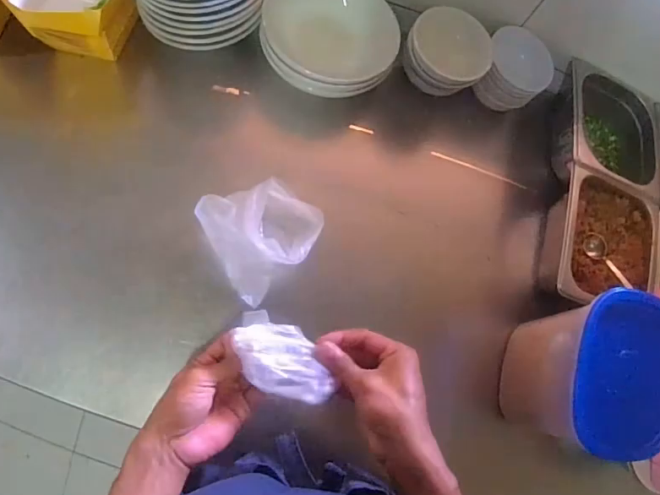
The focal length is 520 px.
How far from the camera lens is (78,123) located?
0.59m

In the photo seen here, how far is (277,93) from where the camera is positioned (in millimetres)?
663

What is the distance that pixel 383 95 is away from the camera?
71.6cm

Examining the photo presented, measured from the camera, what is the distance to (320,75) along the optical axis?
59.8cm

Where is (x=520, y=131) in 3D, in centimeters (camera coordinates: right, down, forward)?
(30.1, -17.9, 76.1)

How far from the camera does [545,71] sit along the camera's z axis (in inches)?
24.14

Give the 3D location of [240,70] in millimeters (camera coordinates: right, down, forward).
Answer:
(-113, -233, 647)

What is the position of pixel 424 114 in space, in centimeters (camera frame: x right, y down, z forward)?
(13.9, -19.2, 73.0)

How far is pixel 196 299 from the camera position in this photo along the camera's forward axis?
1.856 ft

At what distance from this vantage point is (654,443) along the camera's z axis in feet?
1.48

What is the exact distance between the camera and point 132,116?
59.9 cm

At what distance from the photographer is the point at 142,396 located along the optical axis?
53.4cm
